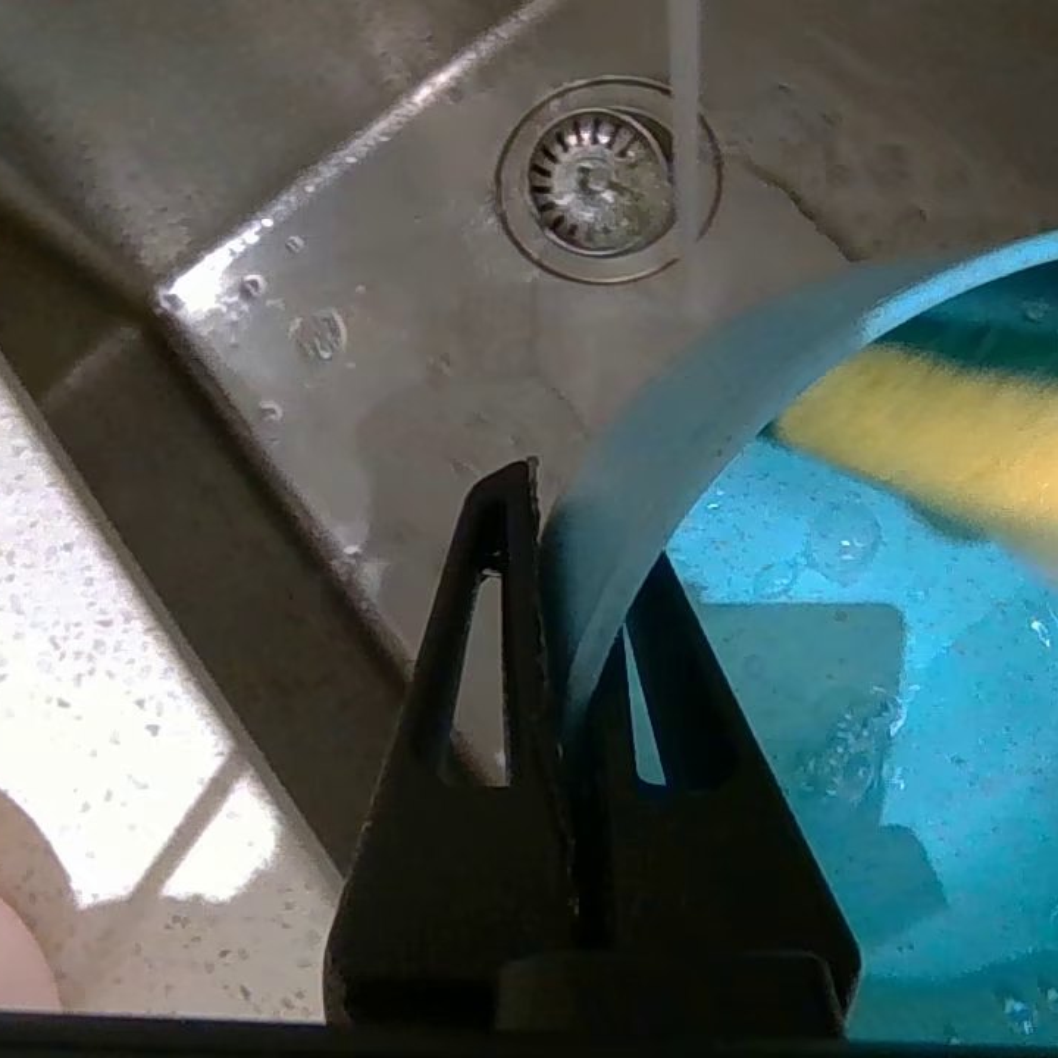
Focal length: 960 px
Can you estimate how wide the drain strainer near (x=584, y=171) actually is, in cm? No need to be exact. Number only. 9
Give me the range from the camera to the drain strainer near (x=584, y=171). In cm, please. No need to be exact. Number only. 47
